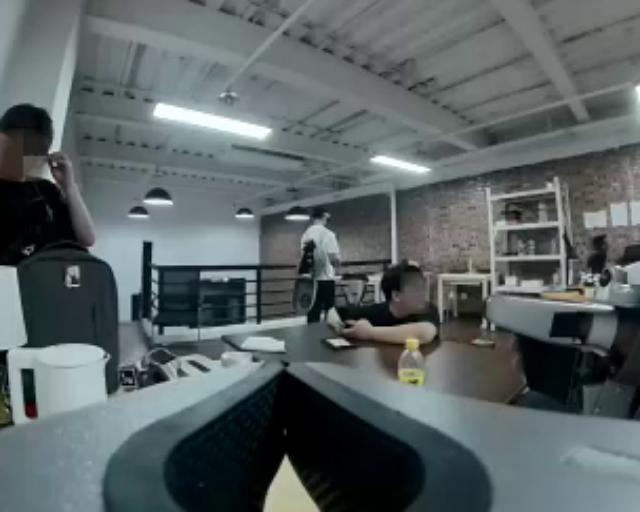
sensor-to-point at (407, 300) distance: 1.65 meters
the point at (205, 140) camera range: 4.30 meters
the point at (308, 62) depth: 2.44 meters
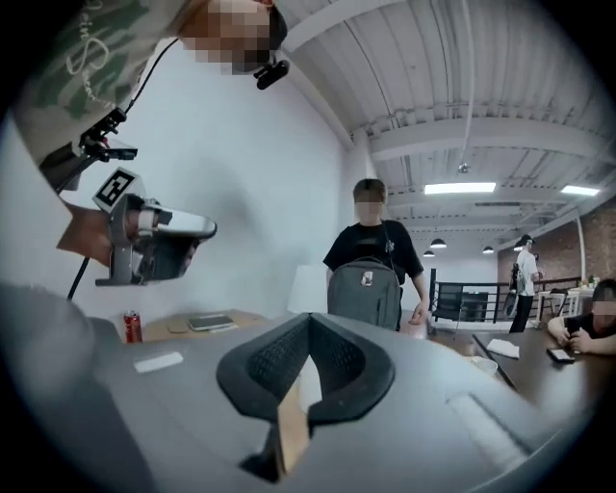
sensor-to-point at (230, 247) distance: 0.59 meters
the point at (243, 212) camera range: 0.64 meters
the point at (273, 218) depth: 0.79 meters
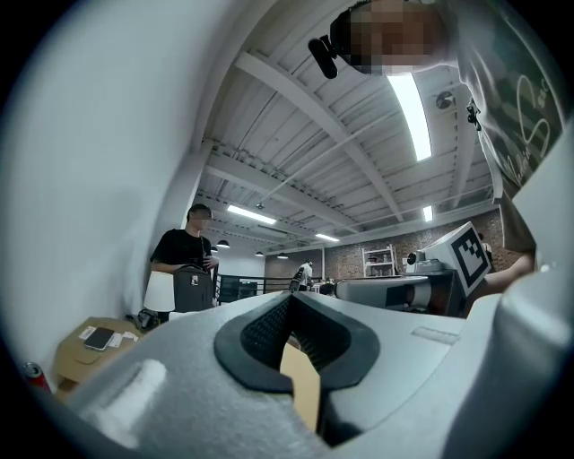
sensor-to-point at (271, 252) distance: 5.89 meters
the point at (279, 145) camera range: 1.92 meters
the point at (397, 211) depth: 3.08 meters
